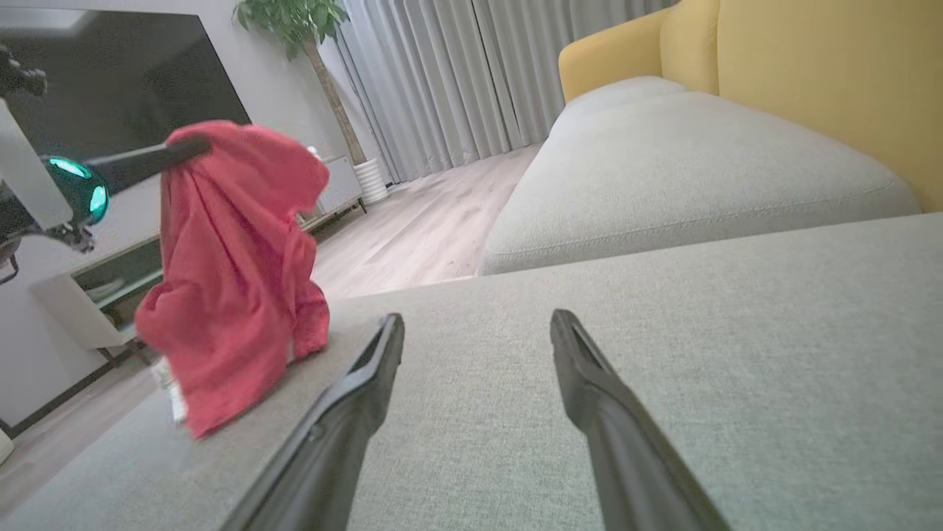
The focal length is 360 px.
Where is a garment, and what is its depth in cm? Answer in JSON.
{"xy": [228, 273], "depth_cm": 30.1}
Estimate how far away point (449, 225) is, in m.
1.975
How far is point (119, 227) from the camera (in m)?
1.833
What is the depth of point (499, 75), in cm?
321.2
